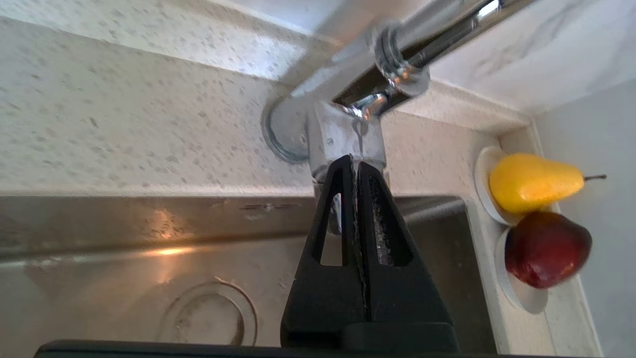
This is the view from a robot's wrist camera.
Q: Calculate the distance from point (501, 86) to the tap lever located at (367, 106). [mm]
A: 236
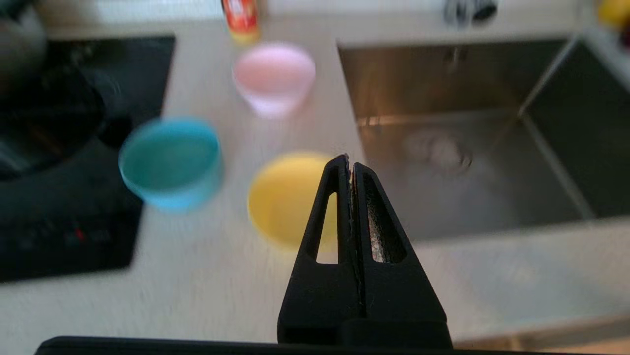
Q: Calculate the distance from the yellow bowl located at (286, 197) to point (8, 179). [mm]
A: 363
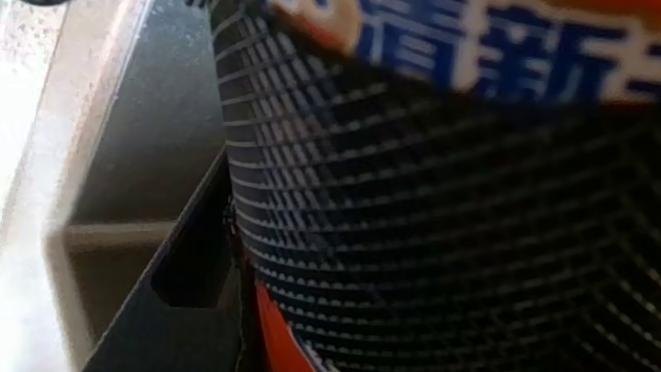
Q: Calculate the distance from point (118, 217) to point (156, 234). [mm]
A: 35
